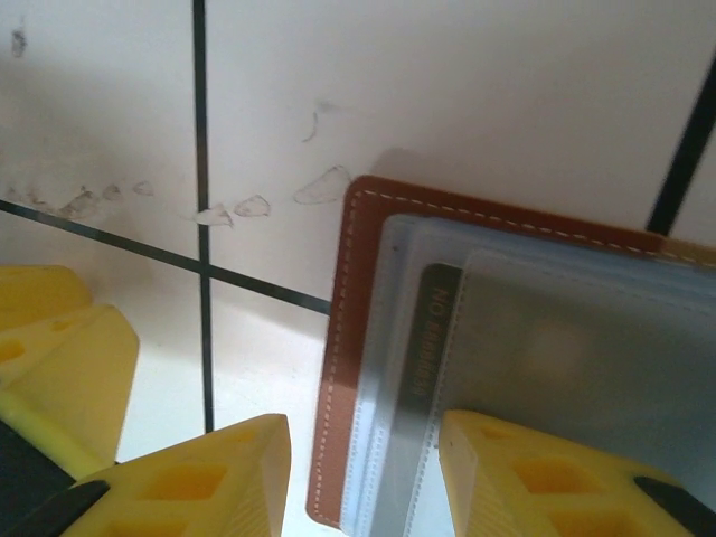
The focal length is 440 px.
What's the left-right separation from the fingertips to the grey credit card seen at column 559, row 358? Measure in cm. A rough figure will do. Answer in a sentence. The lateral offset of the grey credit card seen at column 559, row 358 from the gripper fingertips is 3 cm right.
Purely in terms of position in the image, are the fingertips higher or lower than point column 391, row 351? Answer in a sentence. The fingertips are lower in the image.
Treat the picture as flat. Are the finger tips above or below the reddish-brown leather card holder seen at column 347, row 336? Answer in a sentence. The finger tips appear below the reddish-brown leather card holder seen at column 347, row 336 in the picture.
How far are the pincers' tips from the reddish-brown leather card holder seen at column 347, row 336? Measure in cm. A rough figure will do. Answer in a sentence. The distance separating the reddish-brown leather card holder seen at column 347, row 336 from the fingertips is 2 cm.
